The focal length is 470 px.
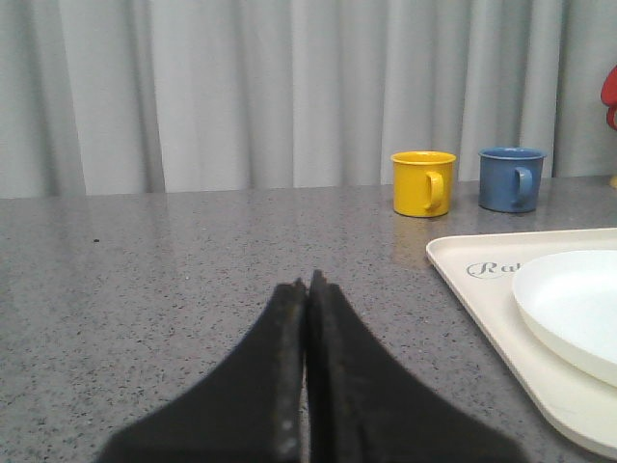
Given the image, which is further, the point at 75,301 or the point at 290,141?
the point at 290,141

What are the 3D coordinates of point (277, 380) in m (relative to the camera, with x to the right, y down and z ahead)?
(-0.005, 0.026, 0.073)

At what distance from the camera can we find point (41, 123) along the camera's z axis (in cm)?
69.1

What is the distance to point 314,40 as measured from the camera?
2.180 feet

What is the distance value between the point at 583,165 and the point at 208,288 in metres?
0.615

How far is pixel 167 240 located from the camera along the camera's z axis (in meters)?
0.512

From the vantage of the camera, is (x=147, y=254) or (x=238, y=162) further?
(x=238, y=162)

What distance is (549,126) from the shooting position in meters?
0.691

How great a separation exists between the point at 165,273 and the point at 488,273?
0.281m

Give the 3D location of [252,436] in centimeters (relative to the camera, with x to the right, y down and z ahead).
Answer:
(-0.7, 2.7, 5.8)

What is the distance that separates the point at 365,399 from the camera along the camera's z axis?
68 mm

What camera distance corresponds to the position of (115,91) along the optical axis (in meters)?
0.671

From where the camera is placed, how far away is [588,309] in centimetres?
33.6

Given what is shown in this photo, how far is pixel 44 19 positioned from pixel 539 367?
0.719m

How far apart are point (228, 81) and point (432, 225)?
1.156 feet

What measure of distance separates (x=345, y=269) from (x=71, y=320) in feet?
0.721

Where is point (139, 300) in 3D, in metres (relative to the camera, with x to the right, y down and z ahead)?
(-0.135, 0.072, 0.377)

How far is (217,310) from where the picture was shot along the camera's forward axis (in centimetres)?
35.6

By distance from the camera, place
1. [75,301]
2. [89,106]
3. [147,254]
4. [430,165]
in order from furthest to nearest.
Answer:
[89,106] → [430,165] → [147,254] → [75,301]

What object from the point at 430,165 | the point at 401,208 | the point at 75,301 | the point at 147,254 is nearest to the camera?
the point at 75,301

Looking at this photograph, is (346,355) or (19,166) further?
(19,166)

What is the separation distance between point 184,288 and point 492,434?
359 millimetres

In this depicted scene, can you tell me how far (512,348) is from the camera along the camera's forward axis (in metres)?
0.295
